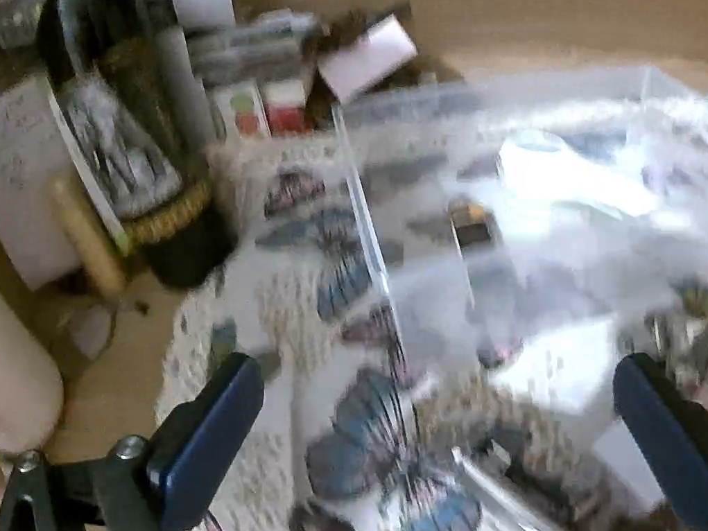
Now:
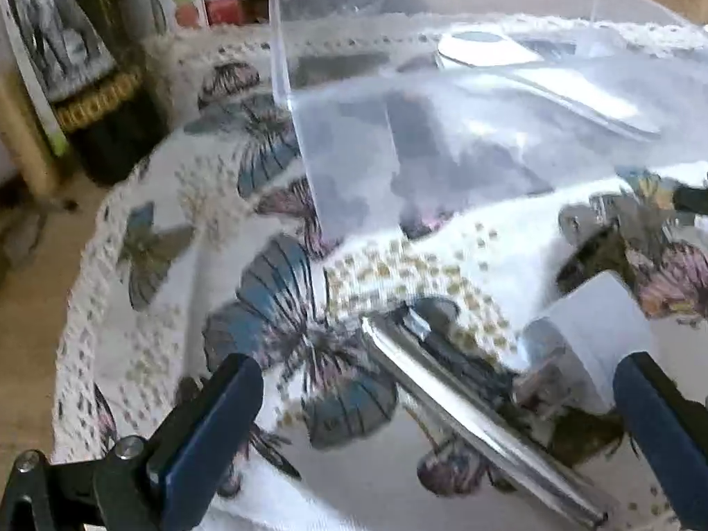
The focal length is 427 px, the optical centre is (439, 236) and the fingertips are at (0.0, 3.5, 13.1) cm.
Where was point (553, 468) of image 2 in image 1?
out of view
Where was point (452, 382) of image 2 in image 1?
[525, 498]
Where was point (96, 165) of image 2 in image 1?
[165, 269]
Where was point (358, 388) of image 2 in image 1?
[448, 507]
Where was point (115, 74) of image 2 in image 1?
[183, 192]
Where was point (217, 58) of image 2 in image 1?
[280, 164]
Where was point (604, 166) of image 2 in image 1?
[657, 280]
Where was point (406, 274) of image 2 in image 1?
[485, 406]
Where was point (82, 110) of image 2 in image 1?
[152, 226]
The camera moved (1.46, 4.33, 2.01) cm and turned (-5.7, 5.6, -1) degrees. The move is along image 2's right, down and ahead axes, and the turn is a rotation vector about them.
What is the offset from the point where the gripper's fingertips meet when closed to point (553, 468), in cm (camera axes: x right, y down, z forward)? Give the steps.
Match in image 1: out of view, so can't triangulate
Depth ~ 11.3 cm
Right of the camera ~ 3.5 cm
Down from the camera ~ 7.1 cm
Offset = (right, down, depth) - fingertips = (3.5, 7.1, 11.3) - (0.0, 3.5, 13.1) = (3.5, 3.6, -1.8) cm
Would closing now pinch that exact spot? no
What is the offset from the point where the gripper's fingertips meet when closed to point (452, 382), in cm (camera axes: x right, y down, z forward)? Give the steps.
Match in image 1: (525, 498)
Lens distortion: too large to triangulate
Depth ~ 13.2 cm
Right of the camera ~ 0.4 cm
Down from the camera ~ 4.7 cm
Offset = (right, down, depth) - fingertips = (0.4, 4.7, 13.2) - (0.0, 3.5, 13.1) = (0.4, 1.2, 0.1) cm
Would closing now pinch that exact spot? maybe
